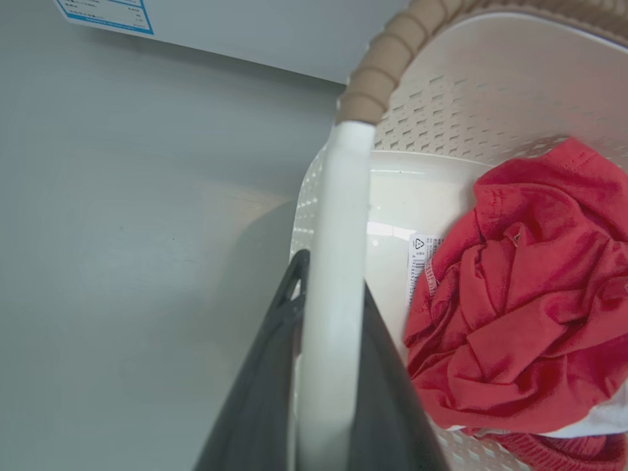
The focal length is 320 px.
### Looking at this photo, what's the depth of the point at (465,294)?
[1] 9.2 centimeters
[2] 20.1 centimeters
2

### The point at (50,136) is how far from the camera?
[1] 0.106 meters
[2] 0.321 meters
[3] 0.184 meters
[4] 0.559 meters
3

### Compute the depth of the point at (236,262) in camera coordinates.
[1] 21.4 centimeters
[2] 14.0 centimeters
1

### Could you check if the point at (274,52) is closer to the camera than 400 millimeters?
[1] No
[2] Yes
2

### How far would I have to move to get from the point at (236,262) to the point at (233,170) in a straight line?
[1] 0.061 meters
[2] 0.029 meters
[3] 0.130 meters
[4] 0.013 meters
1

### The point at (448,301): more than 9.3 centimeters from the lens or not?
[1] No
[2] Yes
2

